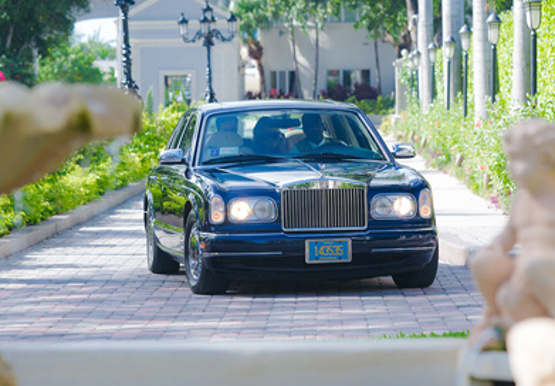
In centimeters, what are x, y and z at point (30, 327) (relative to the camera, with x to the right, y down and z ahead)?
(-182, 99, 948)

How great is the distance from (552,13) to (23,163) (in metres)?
17.2

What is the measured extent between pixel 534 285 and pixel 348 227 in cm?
662

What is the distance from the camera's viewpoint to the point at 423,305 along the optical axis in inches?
414

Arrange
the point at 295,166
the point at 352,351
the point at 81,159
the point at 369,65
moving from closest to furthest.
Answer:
1. the point at 352,351
2. the point at 295,166
3. the point at 81,159
4. the point at 369,65

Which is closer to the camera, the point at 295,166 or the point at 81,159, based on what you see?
the point at 295,166

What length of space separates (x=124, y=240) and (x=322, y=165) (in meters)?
5.71

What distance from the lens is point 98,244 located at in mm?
16215

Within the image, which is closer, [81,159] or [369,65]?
[81,159]

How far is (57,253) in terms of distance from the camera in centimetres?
1522

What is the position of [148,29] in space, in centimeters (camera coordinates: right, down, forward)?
(-625, -794, 6242)

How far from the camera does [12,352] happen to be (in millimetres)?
5513

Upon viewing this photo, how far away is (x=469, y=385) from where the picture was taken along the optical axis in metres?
5.24

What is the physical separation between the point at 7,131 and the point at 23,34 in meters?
52.5

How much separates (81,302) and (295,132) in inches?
105

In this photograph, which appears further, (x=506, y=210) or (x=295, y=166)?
(x=506, y=210)

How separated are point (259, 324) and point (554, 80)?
1217 cm

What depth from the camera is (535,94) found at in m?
20.8

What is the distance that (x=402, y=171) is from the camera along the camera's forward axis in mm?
11655

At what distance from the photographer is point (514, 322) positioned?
4.56 meters

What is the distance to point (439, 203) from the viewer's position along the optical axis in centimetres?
2035

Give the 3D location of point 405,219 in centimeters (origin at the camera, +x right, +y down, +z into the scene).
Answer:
(110, 23, 1123)

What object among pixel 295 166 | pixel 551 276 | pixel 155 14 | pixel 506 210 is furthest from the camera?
pixel 155 14
